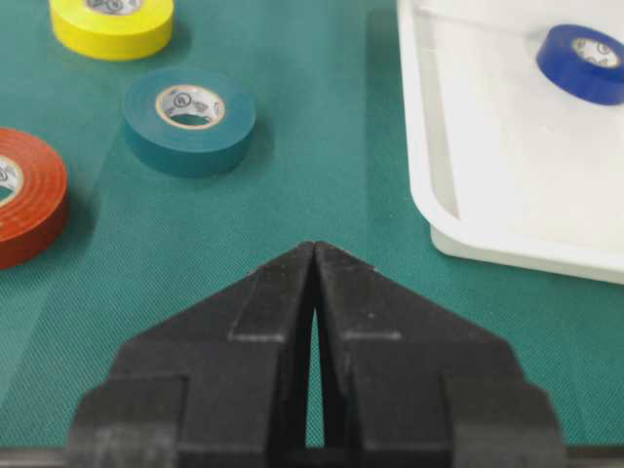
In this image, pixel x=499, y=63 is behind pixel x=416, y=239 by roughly 0.13 m.
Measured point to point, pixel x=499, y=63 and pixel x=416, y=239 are 0.20 m apart.
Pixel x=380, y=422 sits 0.07 m from the camera.
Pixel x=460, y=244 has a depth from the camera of 0.31 m.
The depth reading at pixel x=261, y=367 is 0.08 m.
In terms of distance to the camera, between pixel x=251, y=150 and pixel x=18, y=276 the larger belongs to pixel x=251, y=150.
